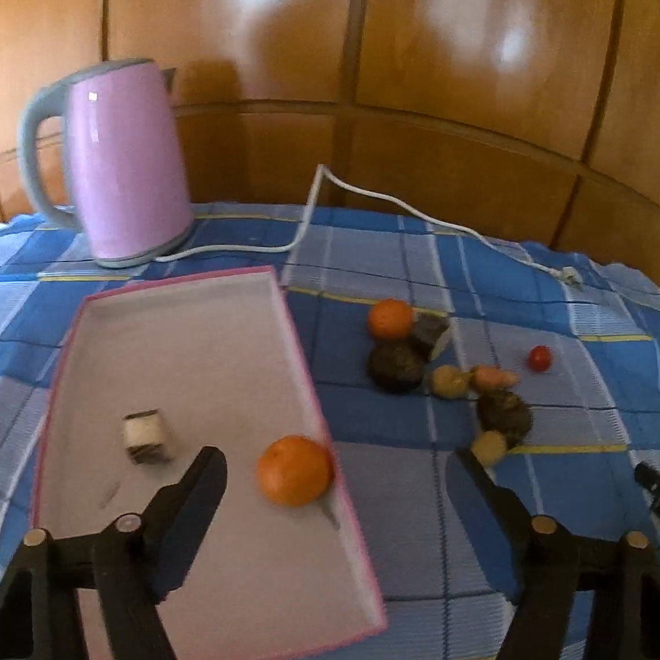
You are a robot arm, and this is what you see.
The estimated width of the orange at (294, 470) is 4.1 centimetres.
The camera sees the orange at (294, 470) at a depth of 17.6 centimetres.
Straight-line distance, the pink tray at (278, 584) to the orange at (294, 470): 6.6 centimetres.
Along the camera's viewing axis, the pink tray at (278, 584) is 15.9 centimetres out.
